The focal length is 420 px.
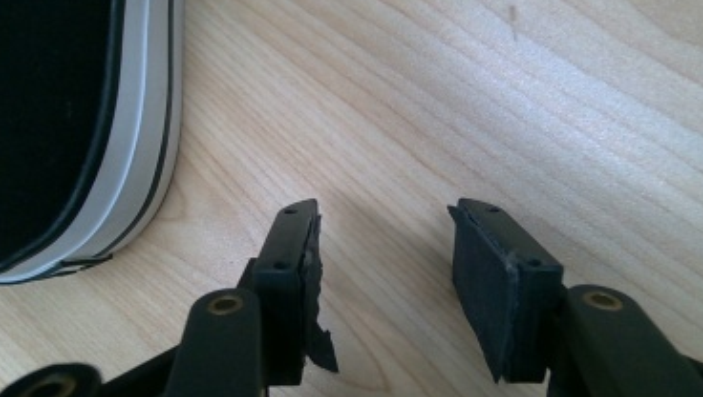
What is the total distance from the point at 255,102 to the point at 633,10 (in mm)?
106

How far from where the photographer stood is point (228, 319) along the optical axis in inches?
2.45

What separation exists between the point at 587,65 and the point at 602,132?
19mm

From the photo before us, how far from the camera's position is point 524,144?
11.3 centimetres

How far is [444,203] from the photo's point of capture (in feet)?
0.38

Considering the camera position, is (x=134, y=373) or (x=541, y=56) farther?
(x=541, y=56)

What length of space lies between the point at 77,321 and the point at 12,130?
2.79 inches

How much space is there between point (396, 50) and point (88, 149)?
0.08 metres

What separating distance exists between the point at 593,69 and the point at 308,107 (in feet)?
0.26

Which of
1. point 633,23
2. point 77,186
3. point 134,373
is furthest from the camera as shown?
point 633,23

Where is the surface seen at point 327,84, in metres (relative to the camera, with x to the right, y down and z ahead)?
(-0.007, -0.032, 0.119)

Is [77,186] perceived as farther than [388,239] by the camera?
No

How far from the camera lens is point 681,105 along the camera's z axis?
109 millimetres

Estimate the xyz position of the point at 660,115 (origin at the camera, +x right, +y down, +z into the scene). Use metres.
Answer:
(0.082, -0.022, 0.109)

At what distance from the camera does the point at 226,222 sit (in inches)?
4.73

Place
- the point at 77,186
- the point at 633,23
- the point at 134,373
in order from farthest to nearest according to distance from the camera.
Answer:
1. the point at 633,23
2. the point at 77,186
3. the point at 134,373

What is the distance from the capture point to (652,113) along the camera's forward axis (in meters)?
0.11

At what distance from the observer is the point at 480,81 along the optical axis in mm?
114

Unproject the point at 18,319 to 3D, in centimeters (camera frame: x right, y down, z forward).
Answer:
(-10.2, 3.7, 12.6)

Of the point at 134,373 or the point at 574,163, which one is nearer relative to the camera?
the point at 134,373

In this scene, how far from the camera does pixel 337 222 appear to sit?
117mm

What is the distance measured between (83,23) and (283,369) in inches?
3.18

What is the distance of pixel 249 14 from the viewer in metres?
0.12
